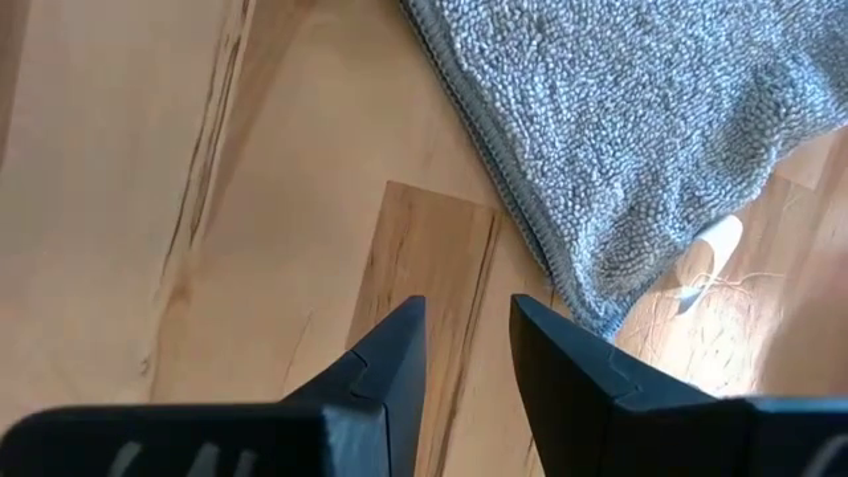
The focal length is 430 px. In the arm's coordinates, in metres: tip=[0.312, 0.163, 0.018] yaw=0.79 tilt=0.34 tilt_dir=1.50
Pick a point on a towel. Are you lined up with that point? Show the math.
Towel: pixel (598, 308)
Where the gripper would land: (439, 287)
Error right in the image: about 0.057 m
Error up in the image: about -0.012 m
Image right, in the arm's axes = (cos(yaw), sin(yaw)) = (cos(0.79), sin(0.79)) = (0.704, 0.710)
Image up, in the arm's axes = (-sin(yaw), cos(yaw)) = (-0.710, 0.704)
Move = error right * image right + error up * image up = 0.057 * (0.704, 0.710) + (-0.012) * (-0.710, 0.704) = (0.049, 0.032) m
Goal = tip + move = (0.312, 0.163) + (0.049, 0.032) = (0.361, 0.195) m
Distance to move = sqrt(0.049^2 + 0.032^2) = 0.059 m
Lined up (within 0.02 m)? 0.059 >= 0.02, so no
